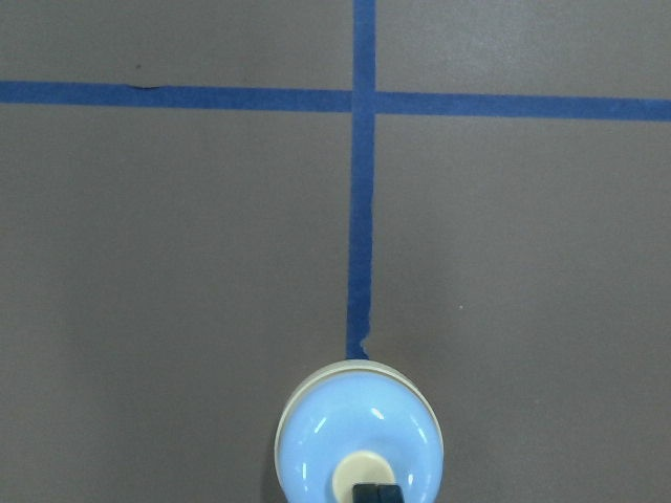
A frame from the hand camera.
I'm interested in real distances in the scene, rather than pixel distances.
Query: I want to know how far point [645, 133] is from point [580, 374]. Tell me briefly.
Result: roughly 10.6 cm
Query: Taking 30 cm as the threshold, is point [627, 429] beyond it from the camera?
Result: no
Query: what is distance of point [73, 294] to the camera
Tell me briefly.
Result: Roughly 20.1 cm.
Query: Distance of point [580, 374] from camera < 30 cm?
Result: yes
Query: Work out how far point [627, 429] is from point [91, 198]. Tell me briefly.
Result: 24.1 cm
